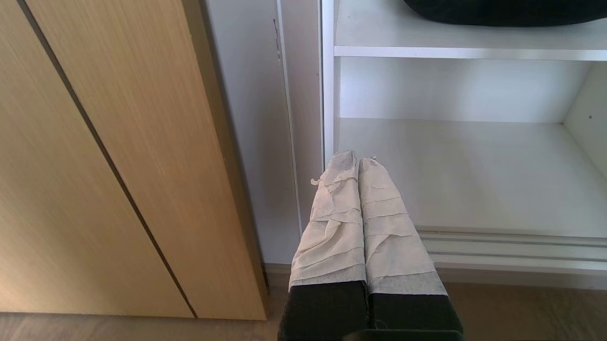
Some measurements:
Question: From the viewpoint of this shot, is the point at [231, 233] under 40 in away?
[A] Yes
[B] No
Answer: [A] Yes

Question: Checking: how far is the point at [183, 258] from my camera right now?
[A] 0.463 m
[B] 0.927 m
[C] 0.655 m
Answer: [C] 0.655 m

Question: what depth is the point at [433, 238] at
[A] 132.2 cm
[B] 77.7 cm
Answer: [B] 77.7 cm

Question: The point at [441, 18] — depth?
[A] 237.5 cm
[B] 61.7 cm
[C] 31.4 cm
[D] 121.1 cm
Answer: [B] 61.7 cm

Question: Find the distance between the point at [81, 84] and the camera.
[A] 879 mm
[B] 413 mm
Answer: [B] 413 mm

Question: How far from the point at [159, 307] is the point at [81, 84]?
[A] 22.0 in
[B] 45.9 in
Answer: [A] 22.0 in

